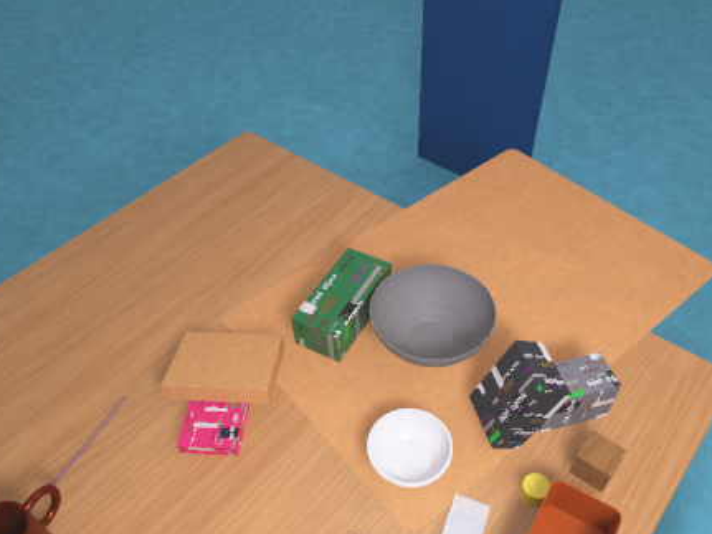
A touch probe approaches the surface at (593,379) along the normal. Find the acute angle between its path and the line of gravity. 0°
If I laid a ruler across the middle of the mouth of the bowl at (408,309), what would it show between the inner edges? 16.5cm
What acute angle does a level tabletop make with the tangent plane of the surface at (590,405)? 90°
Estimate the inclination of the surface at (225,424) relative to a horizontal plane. 0°
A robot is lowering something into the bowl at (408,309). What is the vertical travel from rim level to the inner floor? 6.7cm
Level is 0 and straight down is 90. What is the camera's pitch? 46°
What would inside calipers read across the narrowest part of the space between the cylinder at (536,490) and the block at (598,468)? 3.9cm
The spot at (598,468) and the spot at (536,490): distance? 7.4cm
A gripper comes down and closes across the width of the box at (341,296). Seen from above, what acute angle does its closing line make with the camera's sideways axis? 32°
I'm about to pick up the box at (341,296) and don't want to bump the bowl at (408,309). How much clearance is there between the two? 1.1cm
